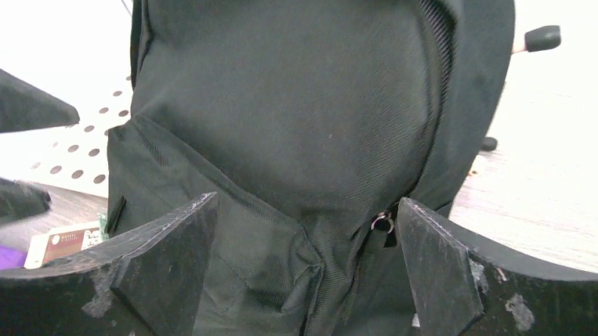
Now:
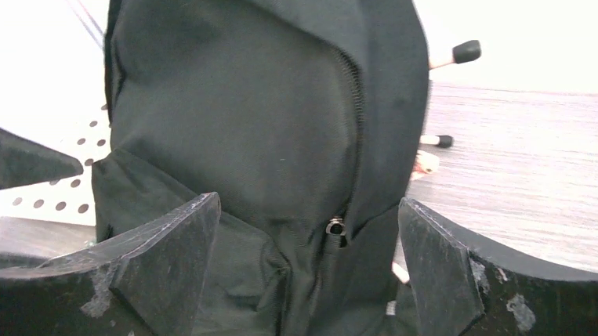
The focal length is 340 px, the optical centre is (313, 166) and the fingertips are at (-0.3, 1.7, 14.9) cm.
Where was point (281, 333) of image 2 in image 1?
out of view
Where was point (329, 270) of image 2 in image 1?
[367, 272]
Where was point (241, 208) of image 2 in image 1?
[272, 191]
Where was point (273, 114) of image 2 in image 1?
[322, 82]
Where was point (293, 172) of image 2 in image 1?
[342, 153]
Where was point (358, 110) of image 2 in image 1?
[444, 76]
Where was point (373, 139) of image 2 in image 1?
[451, 119]
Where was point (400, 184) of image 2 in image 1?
[458, 180]
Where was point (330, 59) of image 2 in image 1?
[409, 11]
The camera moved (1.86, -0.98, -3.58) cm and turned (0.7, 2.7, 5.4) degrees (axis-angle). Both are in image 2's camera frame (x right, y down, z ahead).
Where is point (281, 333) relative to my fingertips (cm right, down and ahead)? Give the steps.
Same point in image 1: out of view, so can't triangulate
Depth ≈ 26.6 cm
Right of the camera = (x - centre x) * depth / focal length = (281 - 313) * 26.6 / 340 = -2.5 cm
Down from the camera = (y - centre y) * depth / focal length = (333 - 166) * 26.6 / 340 = 13.1 cm
From the fingertips = (right, down, depth) - fingertips = (-2.5, 13.1, 26.6) - (-0.3, 1.7, 14.9) = (-2.2, 11.4, 11.7) cm
If I closed now, would that point be between the fingertips? no
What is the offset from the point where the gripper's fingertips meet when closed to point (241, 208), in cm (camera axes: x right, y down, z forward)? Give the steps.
Same point in image 1: (272, 191)
Lens distortion: small
Without the rotation = (272, 191) rotated by (-0.7, -2.7, -5.4) degrees = (258, 200)
Shift in x = 258 - 241 = 17 px
Pixels from centre = 258 - 313 = -55 px
Depth = (focal length * move right - pixels from centre * move ahead) / shift = (340 * 1.86 - (-55) * (-3.58)) / 17 = (632.4 - 196.9) / 17 = 435.5 / 17 = 25.6 cm
Right of the camera = (x - centre x) * depth / focal length = (241 - 313) * 25.6 / 340 = -5.4 cm
Down from the camera = (y - centre y) * depth / focal length = (208 - 166) * 25.6 / 340 = 3.2 cm
From the fingertips = (right, down, depth) - fingertips = (-5.4, 3.2, 25.6) - (-0.3, 1.7, 14.9) = (-5.1, 1.5, 10.7) cm
If I closed now, would that point be between the fingertips? no
